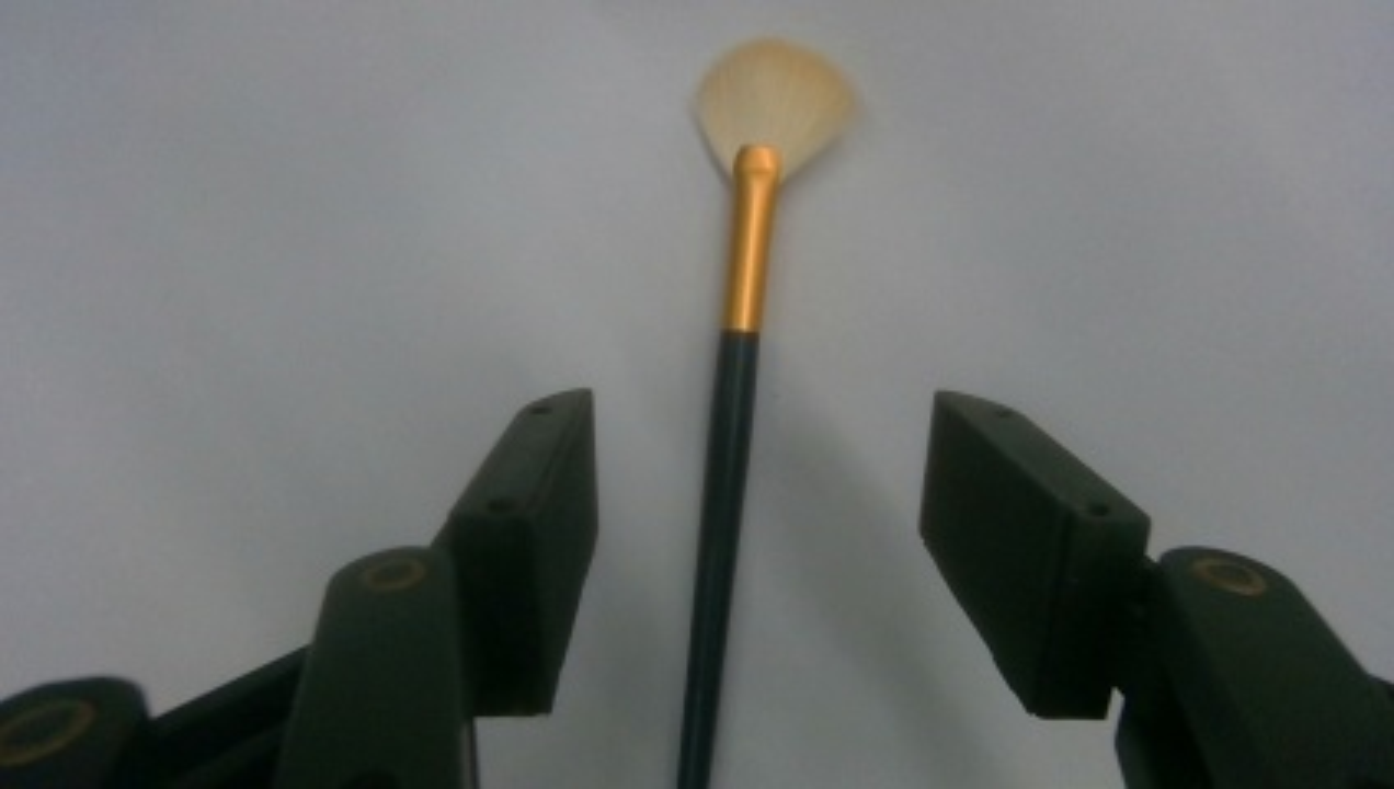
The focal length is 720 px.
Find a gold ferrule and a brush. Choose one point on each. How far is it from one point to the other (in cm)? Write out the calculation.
Gold ferrule: at (757, 159), depth ≈ 13.1 cm
Brush: at (777, 103), depth ≈ 13.6 cm
Gap in the image plane ≈ 1.3 cm
Depth gap = 13.6 − 13.1 = 0.5 cm
Total distance = √(gap in the image plane² + depth gap²) = √(1.3² + 0.5²) = 1.4 cm
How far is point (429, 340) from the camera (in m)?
0.136
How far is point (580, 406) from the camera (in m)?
0.097
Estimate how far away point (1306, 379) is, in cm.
13.8
